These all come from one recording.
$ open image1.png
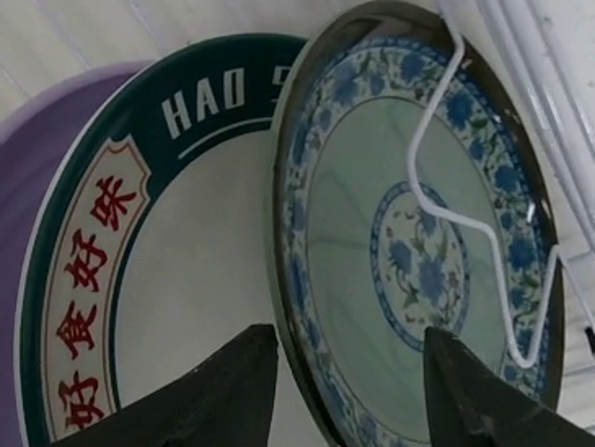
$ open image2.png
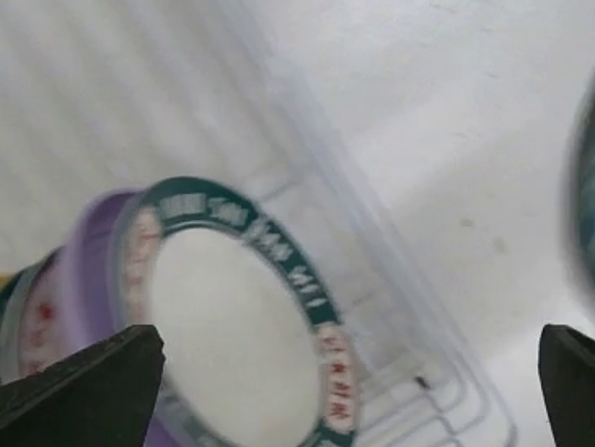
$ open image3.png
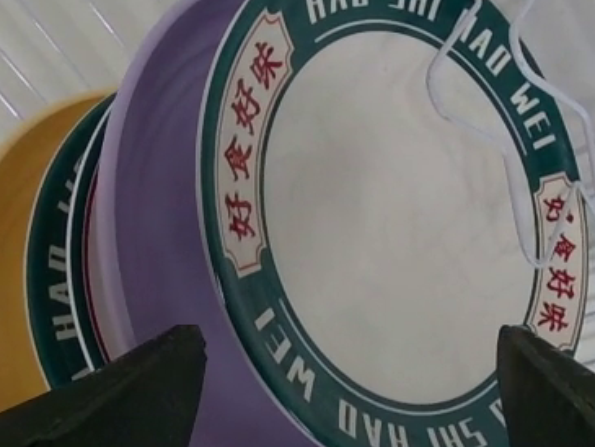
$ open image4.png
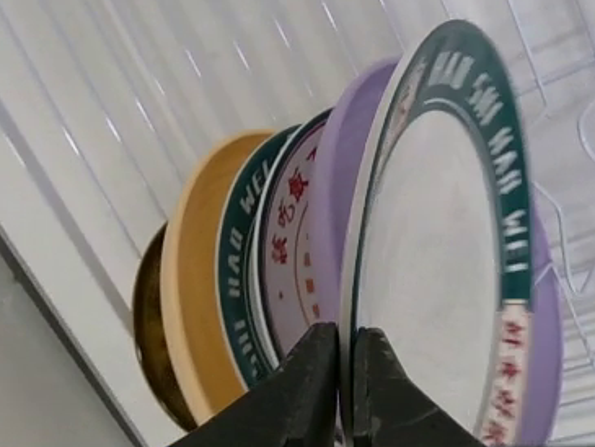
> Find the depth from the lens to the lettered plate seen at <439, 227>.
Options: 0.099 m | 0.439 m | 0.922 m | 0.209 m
0.209 m
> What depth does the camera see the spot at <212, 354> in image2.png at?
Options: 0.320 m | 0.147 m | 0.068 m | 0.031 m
0.320 m
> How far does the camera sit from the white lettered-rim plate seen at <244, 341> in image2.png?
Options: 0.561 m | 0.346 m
0.346 m
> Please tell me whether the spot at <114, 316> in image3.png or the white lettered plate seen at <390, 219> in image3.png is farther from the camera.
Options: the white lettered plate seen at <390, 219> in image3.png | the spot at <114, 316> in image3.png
the white lettered plate seen at <390, 219> in image3.png
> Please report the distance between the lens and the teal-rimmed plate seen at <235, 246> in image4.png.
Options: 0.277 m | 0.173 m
0.277 m
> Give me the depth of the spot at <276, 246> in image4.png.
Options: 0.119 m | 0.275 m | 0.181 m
0.275 m
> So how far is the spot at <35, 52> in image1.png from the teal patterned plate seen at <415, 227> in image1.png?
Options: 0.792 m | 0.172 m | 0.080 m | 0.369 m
0.172 m
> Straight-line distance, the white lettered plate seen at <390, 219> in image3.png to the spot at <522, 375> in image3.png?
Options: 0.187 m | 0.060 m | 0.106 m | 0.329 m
0.106 m
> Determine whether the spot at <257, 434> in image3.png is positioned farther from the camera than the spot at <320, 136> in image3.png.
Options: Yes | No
No
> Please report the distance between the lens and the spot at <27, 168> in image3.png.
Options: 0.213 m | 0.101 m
0.213 m
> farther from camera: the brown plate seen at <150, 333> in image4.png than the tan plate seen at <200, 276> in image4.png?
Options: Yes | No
Yes
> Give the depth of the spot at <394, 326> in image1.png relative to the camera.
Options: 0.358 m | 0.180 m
0.180 m
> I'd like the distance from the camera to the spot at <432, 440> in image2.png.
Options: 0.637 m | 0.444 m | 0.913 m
0.444 m
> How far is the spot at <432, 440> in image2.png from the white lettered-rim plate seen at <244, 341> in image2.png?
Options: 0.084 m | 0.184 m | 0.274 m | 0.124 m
0.184 m
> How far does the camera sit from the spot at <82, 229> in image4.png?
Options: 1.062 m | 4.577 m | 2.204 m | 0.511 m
0.511 m
